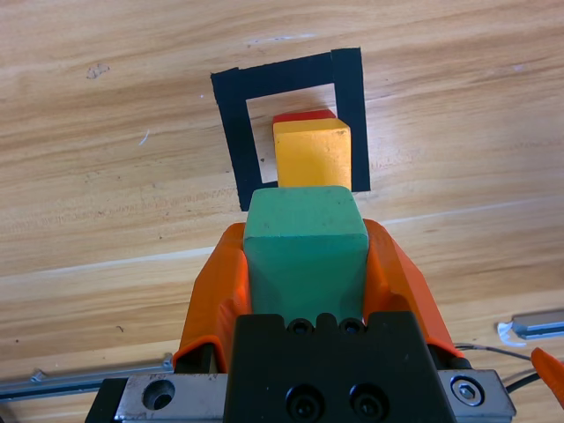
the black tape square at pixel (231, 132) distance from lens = 25 centimetres
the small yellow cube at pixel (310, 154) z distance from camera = 18 centimetres
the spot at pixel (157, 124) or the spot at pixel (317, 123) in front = The spot at pixel (317, 123)
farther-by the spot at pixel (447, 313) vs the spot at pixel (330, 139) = 14 centimetres
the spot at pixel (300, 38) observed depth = 23 centimetres
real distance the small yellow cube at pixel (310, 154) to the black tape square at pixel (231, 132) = 10 centimetres
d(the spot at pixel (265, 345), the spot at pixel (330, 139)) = 12 centimetres
